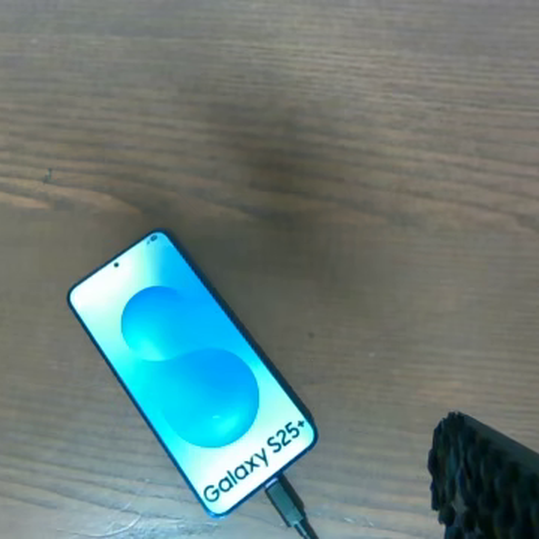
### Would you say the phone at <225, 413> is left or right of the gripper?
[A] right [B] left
[A]

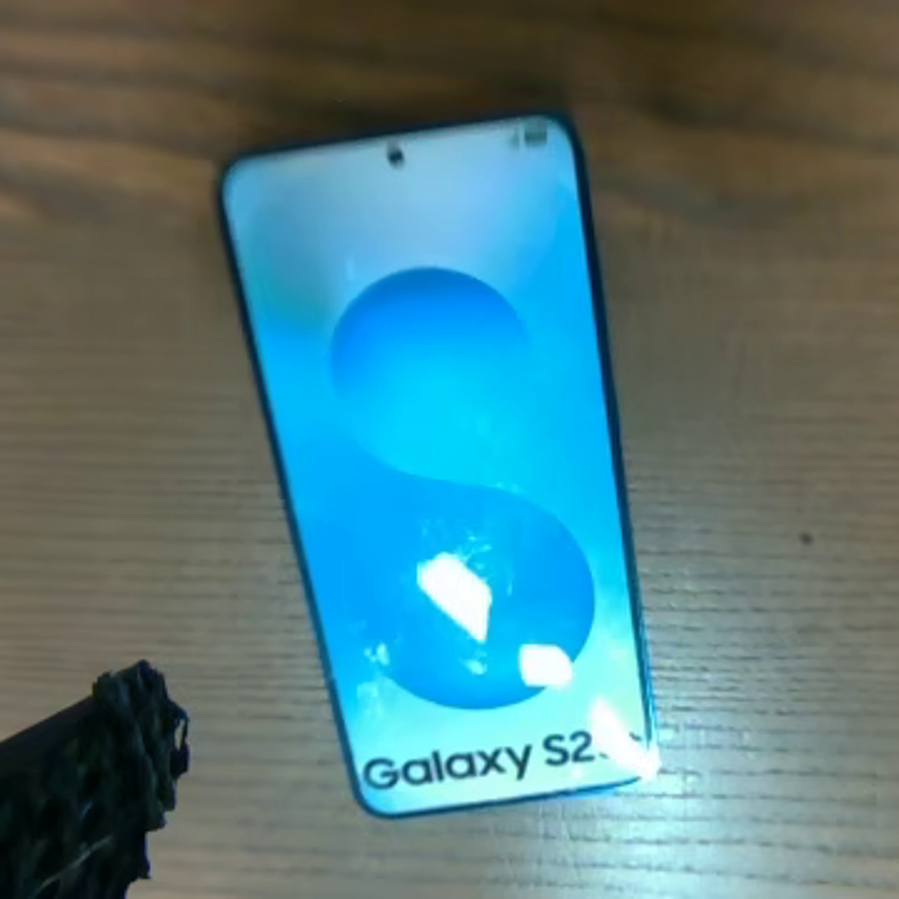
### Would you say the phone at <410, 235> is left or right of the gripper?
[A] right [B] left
[B]

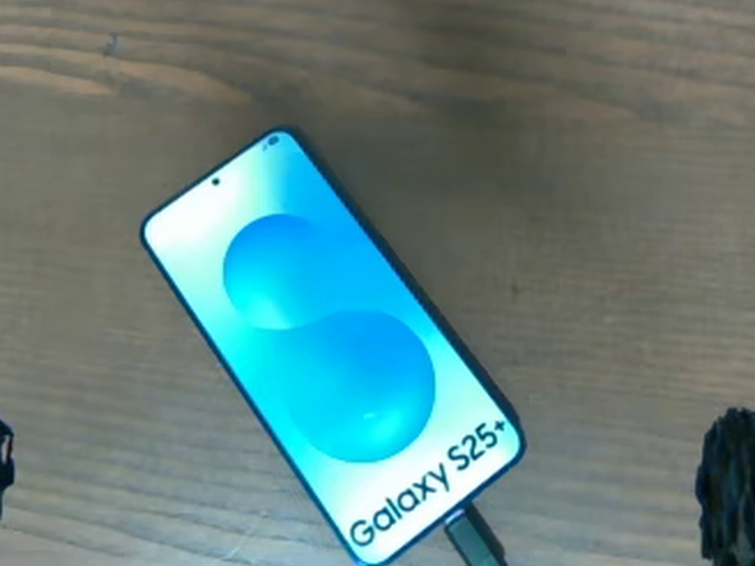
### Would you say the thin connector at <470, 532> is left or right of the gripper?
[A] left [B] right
[B]

